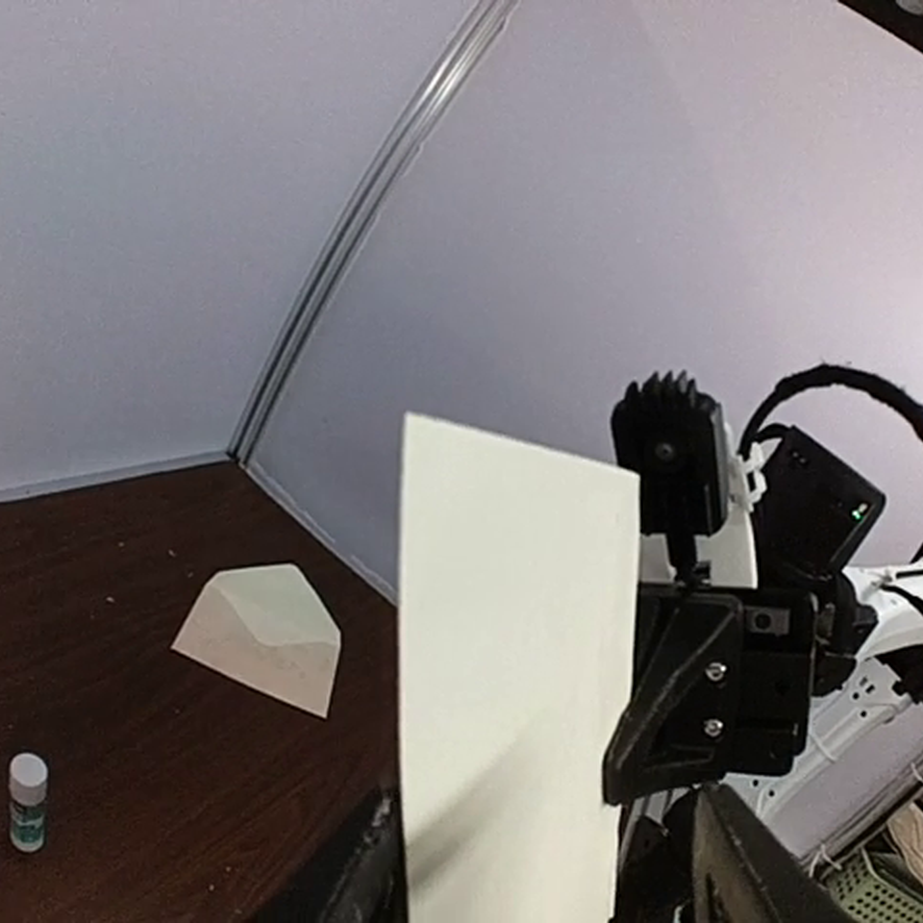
Need to align with the glue stick at column 25, row 773: what's my horizontal and vertical correction?
Answer:
11.7 inches left and 6.8 inches down
what's the forward distance to the glue stick at column 25, row 773 from the fingertips along the gripper's pointing direction
Answer:
4.0 inches
